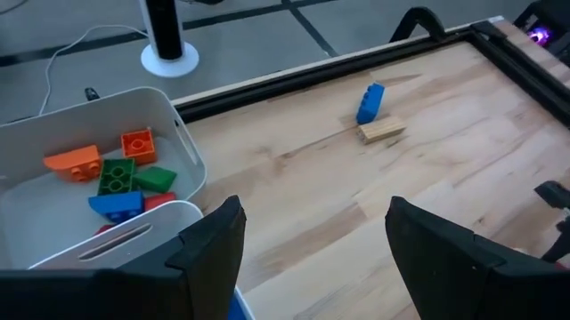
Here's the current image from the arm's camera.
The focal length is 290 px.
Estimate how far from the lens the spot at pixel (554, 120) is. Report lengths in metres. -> ~0.536 m
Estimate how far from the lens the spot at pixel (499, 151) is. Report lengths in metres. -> ~0.467 m
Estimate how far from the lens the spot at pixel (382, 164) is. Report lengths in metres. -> ~0.410 m
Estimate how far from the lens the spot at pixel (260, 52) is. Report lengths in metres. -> ~1.739 m
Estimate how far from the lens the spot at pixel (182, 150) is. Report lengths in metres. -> ~0.335 m
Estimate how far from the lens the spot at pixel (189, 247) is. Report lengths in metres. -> ~0.068 m
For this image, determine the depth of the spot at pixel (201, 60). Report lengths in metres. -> ~1.615 m
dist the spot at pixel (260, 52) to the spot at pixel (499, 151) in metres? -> ~1.514 m
